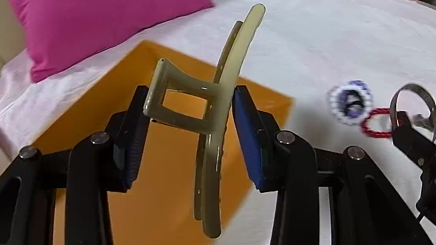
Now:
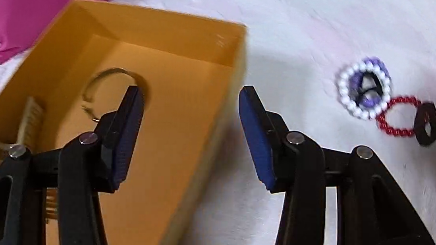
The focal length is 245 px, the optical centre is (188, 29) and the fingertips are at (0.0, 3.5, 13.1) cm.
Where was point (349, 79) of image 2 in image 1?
[337, 96]
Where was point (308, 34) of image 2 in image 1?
[304, 63]
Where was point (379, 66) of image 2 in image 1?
[361, 86]
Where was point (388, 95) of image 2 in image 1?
[369, 108]
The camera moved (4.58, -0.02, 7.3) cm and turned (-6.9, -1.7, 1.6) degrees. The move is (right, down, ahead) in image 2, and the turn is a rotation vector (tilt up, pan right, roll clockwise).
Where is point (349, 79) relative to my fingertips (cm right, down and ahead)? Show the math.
Match in image 1: (337, 96)
Lens distortion: too large to triangulate
Depth ~ 21.8 cm
Right of the camera ~ 17.3 cm
Down from the camera ~ 5.3 cm
From the fingertips = (right, down, depth) - fingertips = (17.3, 5.3, 21.8) - (0.0, 3.5, 13.1) = (17.3, 1.8, 8.7) cm
Between the fingers? no
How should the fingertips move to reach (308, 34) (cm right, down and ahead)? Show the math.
Match in image 1: (304, 63)
Lens distortion: too large to triangulate
Depth ~ 27.1 cm
Right of the camera ~ 14.4 cm
Down from the camera ~ 0.6 cm
From the fingertips = (right, down, depth) - fingertips = (14.4, 0.6, 27.1) - (0.0, 3.5, 13.1) = (14.4, -2.9, 14.0) cm
Between the fingers? no
